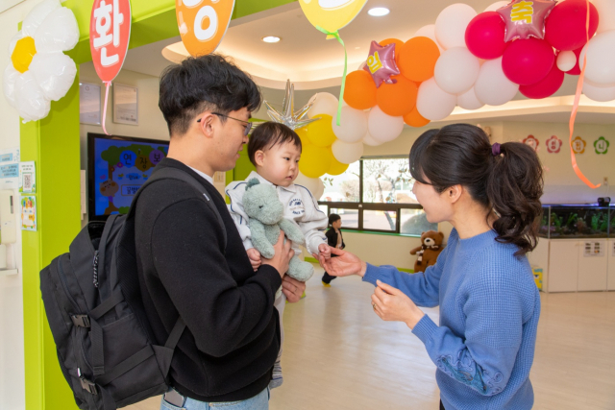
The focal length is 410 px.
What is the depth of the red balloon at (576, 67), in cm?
243.5
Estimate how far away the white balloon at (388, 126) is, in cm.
332.4
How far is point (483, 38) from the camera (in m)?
2.436
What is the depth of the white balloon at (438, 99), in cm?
295.1
